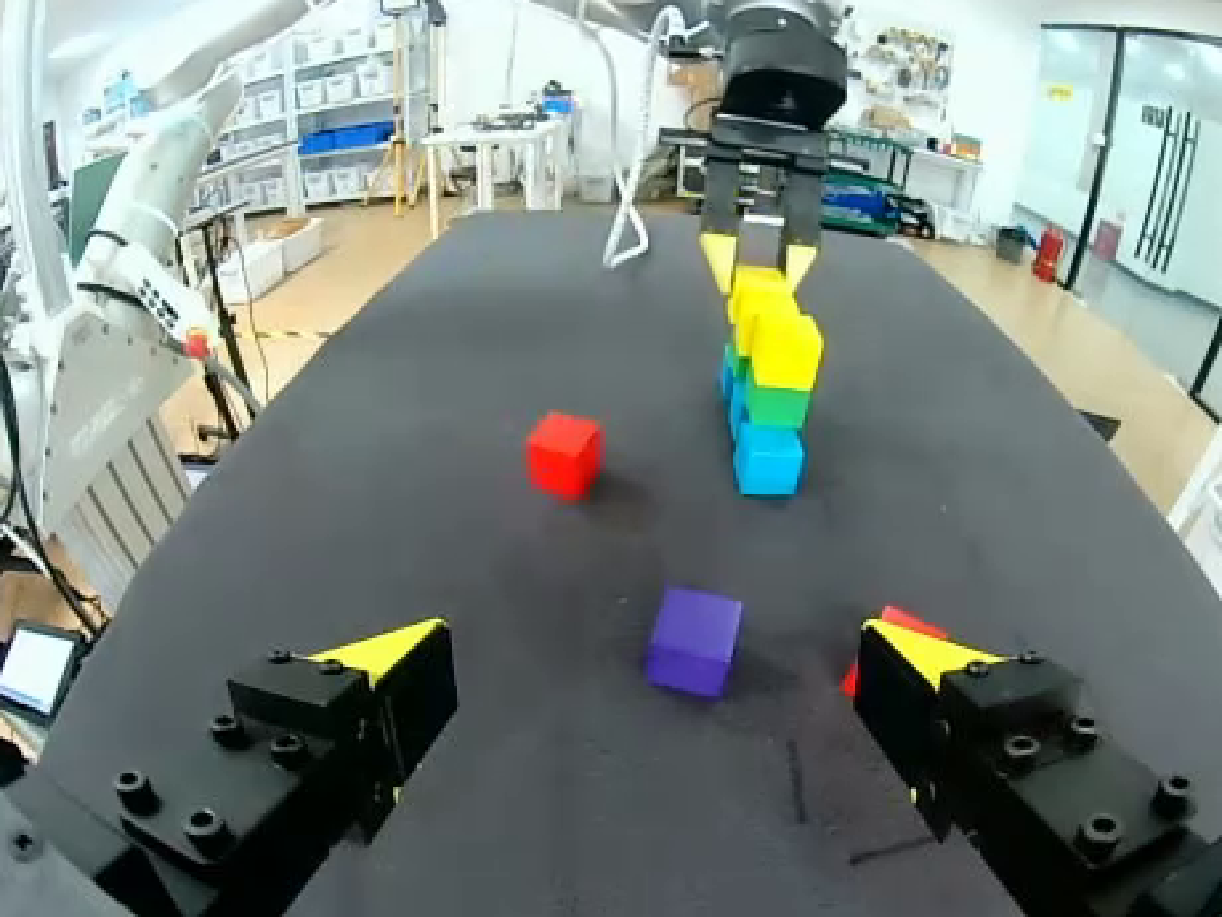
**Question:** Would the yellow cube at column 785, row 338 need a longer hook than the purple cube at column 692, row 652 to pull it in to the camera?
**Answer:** Yes.

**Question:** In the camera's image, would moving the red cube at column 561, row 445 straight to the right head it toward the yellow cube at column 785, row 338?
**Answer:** Yes.

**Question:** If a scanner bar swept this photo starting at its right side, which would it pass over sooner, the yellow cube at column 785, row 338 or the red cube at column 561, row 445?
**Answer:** The yellow cube.

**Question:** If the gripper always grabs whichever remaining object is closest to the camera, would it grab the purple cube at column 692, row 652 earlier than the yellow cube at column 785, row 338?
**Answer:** Yes.

